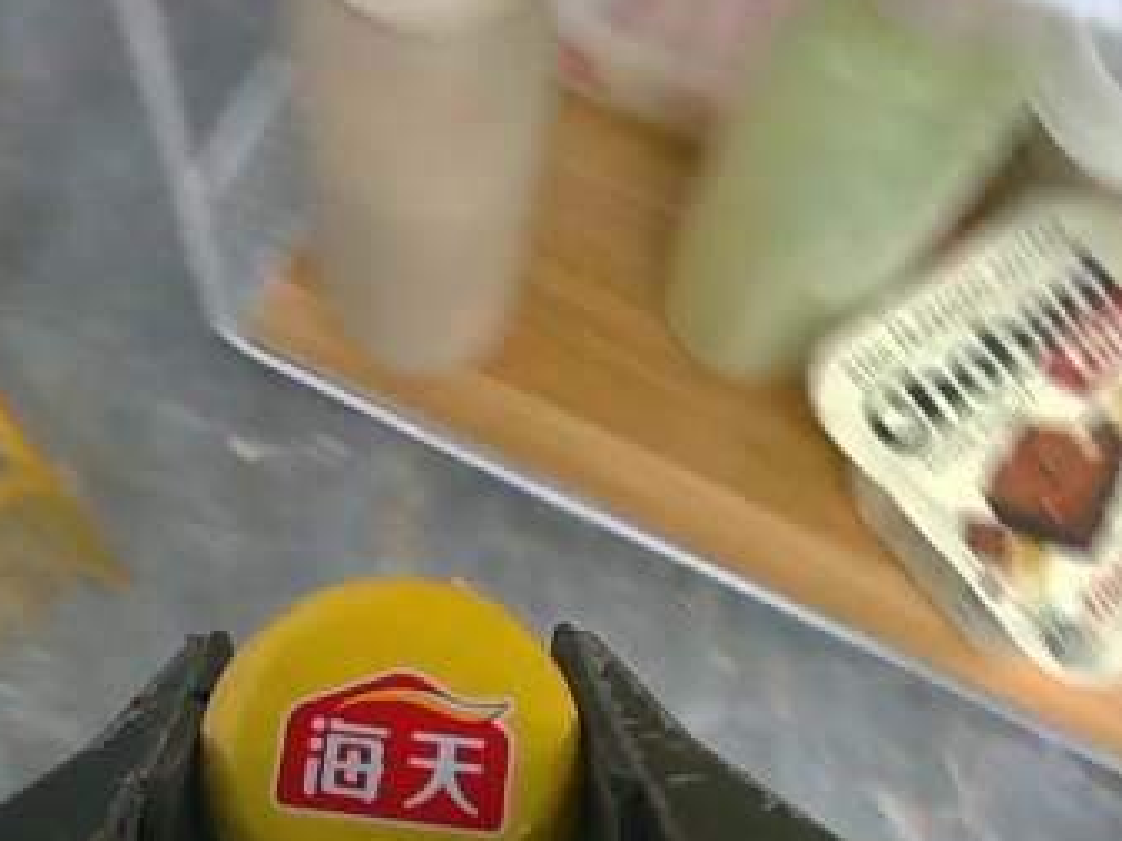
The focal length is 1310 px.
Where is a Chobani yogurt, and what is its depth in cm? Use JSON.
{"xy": [1083, 462], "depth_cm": 33.5}
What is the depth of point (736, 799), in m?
0.096
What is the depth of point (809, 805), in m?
0.364
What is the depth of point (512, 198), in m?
0.311
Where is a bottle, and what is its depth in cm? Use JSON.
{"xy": [422, 21], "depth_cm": 25.8}
